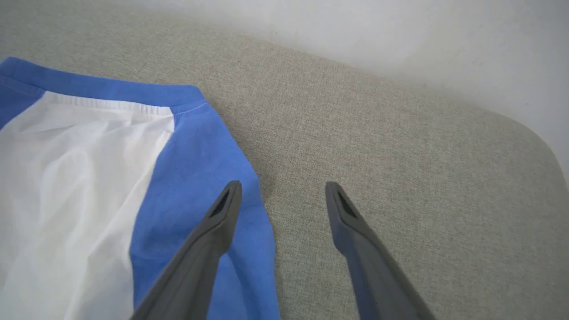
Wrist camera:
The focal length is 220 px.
Q1. how far is it pixel (507,70) to the blue sleeve at (195,178)
A1. Around 46cm

Q2. So how far away from us is the blue sleeve at (195,178) in this picture?
A2. Around 17cm

Q3. Need depth of pixel (278,192) from the camera.
A3. Around 19cm

Q4. Say how much deeper pixel (406,252) sits than pixel (155,308).
A4. Around 13cm

Q5. Need the closer of pixel (507,70) and pixel (457,188) to the camera.
A5. Pixel (457,188)

